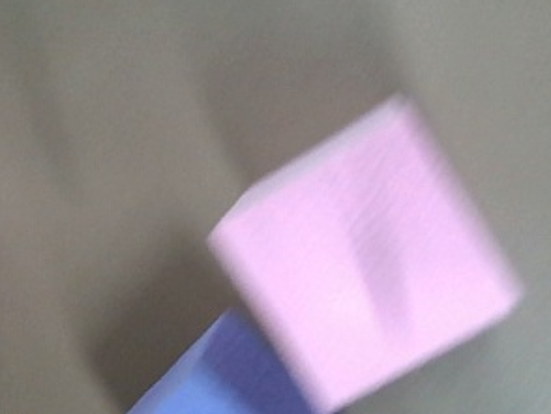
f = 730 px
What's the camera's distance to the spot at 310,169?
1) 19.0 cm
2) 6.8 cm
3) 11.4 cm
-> 1
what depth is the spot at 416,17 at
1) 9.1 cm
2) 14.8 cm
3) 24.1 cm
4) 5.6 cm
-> 3
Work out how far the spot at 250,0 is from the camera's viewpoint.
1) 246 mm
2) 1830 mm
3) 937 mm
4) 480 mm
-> 1
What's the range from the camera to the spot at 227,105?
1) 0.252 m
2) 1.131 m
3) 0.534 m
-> 1
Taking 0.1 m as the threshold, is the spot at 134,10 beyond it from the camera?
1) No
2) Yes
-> 2
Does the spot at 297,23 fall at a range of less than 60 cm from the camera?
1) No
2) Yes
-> 2
